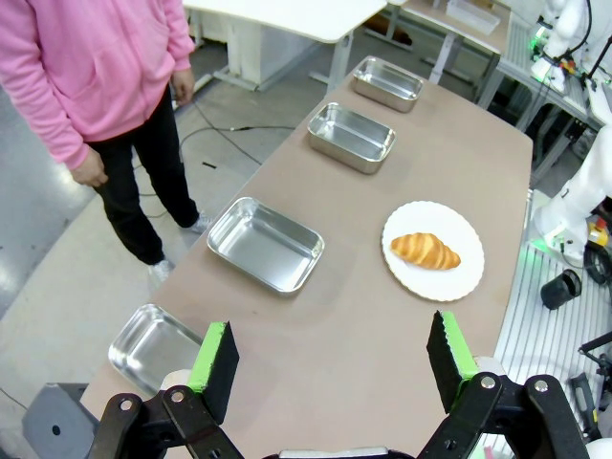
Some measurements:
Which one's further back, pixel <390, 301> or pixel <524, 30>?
Between pixel <390, 301> and pixel <524, 30>, the greater distance from the camera belongs to pixel <524, 30>.
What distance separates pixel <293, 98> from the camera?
As far as I can tell, pixel <293, 98> is 216.4 centimeters from the camera.
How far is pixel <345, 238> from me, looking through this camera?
Looking through the camera, pixel <345, 238> is about 66.9 centimeters away.
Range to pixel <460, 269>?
The camera is separated from pixel <460, 269> by 64.6 centimeters.
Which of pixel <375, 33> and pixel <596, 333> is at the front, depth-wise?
Looking at pixel <375, 33> and pixel <596, 333>, what sits nearer the lens is pixel <596, 333>.
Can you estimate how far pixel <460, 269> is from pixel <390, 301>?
The actual distance between pixel <390, 301> and pixel <460, 269> is close to 16.7 centimeters.
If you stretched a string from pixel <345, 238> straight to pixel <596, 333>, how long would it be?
Taking depth into account, pixel <345, 238> and pixel <596, 333> are 87.1 centimeters apart.
